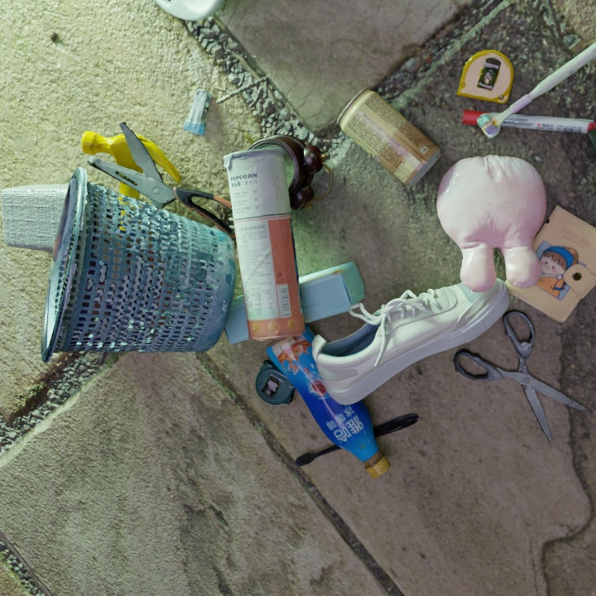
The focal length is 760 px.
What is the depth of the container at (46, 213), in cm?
102.6
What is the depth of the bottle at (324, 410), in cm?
97.5
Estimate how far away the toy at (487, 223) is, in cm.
85.7
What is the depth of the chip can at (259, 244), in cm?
87.9
